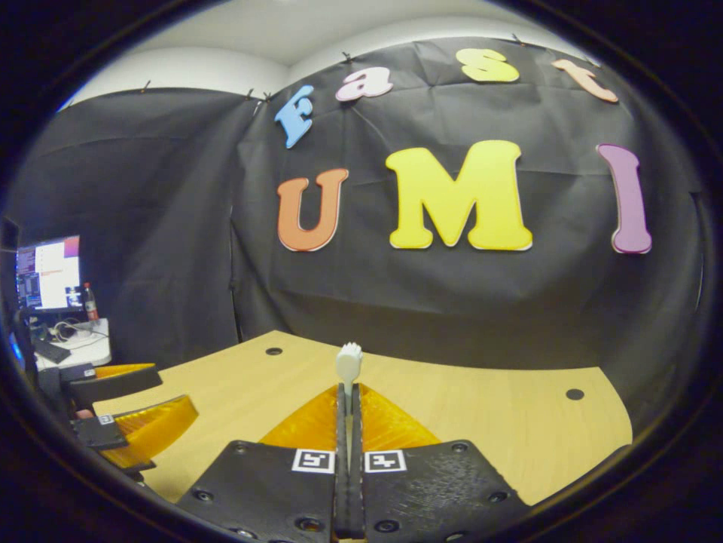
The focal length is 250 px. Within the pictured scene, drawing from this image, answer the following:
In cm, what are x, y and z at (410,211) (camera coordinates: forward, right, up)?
(58.6, 12.5, 17.2)

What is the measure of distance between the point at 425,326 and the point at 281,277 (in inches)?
20.14

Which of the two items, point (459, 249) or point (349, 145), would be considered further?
point (349, 145)

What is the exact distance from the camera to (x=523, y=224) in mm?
440

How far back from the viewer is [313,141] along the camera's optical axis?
0.80 meters

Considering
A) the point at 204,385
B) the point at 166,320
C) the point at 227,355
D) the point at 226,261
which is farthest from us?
the point at 226,261

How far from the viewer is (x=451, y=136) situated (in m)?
0.52

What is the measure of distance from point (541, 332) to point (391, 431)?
1.754 ft

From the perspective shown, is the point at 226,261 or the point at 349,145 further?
the point at 226,261

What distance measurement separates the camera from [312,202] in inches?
29.86

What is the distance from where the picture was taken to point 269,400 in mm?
430

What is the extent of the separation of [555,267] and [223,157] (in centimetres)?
142.6

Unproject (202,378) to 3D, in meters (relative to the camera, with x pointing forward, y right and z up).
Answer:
(0.494, -0.434, -0.329)

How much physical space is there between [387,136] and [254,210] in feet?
2.04

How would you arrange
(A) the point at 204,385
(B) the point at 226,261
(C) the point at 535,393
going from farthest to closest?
(B) the point at 226,261
(A) the point at 204,385
(C) the point at 535,393

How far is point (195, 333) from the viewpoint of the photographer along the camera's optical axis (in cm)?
83.2

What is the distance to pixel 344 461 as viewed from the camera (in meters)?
0.06

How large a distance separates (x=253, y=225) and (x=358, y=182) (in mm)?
497

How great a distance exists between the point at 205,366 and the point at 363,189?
0.76 m

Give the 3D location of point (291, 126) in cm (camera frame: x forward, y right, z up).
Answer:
(88.4, -31.2, 75.6)

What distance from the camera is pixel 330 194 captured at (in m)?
0.72

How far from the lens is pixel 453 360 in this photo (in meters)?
0.54
